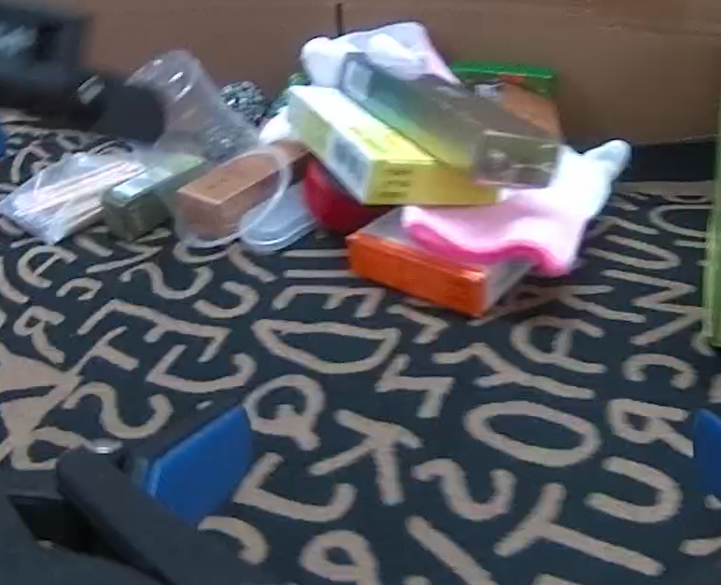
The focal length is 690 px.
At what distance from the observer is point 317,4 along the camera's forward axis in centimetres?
40.6

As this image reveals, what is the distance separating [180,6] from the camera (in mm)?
442

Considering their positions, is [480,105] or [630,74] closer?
[480,105]

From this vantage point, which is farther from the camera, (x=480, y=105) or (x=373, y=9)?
(x=373, y=9)

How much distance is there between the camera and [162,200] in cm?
34.9

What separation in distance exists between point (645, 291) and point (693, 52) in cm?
16.1

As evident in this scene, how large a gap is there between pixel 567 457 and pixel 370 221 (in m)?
0.157

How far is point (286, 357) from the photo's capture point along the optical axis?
0.844ft

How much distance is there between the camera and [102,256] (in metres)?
0.329

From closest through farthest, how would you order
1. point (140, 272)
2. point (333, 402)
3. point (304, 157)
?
point (333, 402) → point (140, 272) → point (304, 157)

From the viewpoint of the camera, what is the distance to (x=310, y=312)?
28.0cm

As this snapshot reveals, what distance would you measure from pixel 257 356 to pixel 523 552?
12.5 cm

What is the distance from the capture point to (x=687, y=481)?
188 mm

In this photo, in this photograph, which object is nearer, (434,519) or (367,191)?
(434,519)

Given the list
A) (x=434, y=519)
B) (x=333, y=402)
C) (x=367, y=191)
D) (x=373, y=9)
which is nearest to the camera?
(x=434, y=519)

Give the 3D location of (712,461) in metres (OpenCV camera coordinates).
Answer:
(0.059, 0.030, 0.106)

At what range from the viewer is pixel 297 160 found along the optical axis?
1.149 feet

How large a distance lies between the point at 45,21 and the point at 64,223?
0.714ft

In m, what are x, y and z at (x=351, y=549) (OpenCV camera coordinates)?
(-0.004, 0.071, 0.183)

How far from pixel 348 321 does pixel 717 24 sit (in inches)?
10.15

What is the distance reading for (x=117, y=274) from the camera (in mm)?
313

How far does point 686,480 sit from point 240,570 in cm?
16.7

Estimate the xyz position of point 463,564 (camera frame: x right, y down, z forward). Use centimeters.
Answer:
(2.6, 7.4, 17.6)
